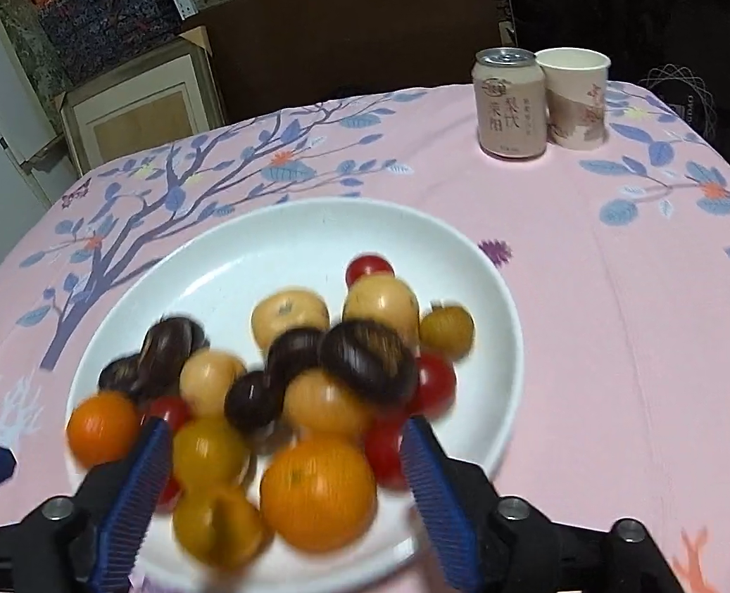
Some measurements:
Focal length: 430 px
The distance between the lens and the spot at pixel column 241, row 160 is 0.457 metres.
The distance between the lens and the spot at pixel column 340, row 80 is 1.134 metres.
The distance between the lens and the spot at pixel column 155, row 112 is 1.164 metres.
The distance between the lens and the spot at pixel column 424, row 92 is 0.486 metres.
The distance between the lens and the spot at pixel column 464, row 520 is 0.078 metres.
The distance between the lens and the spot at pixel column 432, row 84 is 1.114 metres.
